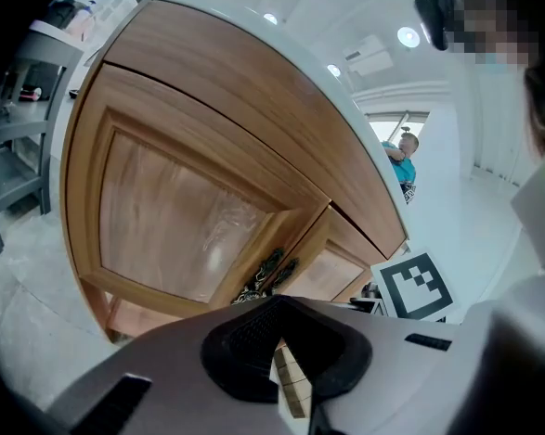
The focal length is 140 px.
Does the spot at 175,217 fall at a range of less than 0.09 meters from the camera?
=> nope
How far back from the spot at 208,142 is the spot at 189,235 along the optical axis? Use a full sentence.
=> Depth-wise, the spot at 189,235 exceeds the spot at 208,142 by 0.033 meters.
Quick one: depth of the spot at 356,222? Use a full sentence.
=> The z-distance from the camera to the spot at 356,222 is 0.182 meters.
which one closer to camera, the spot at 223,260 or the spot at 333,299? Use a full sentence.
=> Comparing the spot at 223,260 with the spot at 333,299, the nearer to the camera is the spot at 223,260.
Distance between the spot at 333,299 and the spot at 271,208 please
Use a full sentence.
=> Between the spot at 333,299 and the spot at 271,208, the distance is 0.296 meters.
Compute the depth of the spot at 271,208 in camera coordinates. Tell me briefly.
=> The spot at 271,208 sits 0.142 meters from the camera.
